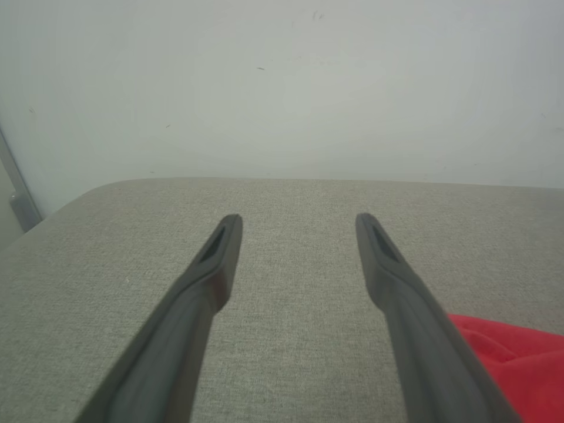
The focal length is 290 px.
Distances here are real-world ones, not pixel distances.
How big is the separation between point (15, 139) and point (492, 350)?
0.97m

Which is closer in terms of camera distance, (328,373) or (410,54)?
(328,373)

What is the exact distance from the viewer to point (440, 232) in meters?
0.33

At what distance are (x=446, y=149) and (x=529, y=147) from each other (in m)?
0.19

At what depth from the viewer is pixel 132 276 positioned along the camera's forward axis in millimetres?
298

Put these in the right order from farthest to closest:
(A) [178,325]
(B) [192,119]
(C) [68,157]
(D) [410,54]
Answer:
1. (C) [68,157]
2. (B) [192,119]
3. (D) [410,54]
4. (A) [178,325]

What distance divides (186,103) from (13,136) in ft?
1.44

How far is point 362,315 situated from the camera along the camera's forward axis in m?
0.24

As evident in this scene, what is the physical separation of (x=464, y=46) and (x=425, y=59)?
7.5cm

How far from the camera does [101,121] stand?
25.94 inches

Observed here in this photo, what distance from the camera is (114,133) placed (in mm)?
671

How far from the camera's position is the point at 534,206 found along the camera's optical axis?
0.39 metres

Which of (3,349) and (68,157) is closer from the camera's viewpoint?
(3,349)

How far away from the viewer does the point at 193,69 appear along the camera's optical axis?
1.901 feet

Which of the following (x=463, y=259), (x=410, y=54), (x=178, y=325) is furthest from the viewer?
(x=410, y=54)

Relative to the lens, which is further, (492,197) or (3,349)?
(492,197)

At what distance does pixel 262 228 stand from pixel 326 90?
360 millimetres

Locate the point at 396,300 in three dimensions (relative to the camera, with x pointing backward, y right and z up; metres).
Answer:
(-0.070, 0.028, -0.022)

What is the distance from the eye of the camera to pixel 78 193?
2.531ft

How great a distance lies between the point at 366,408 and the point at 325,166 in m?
0.53

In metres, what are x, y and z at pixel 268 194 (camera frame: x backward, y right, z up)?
(-0.444, -0.021, 0.027)

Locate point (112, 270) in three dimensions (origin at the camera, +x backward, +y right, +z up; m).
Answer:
(-0.308, -0.171, -0.059)

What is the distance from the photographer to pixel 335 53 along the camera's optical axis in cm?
53.5
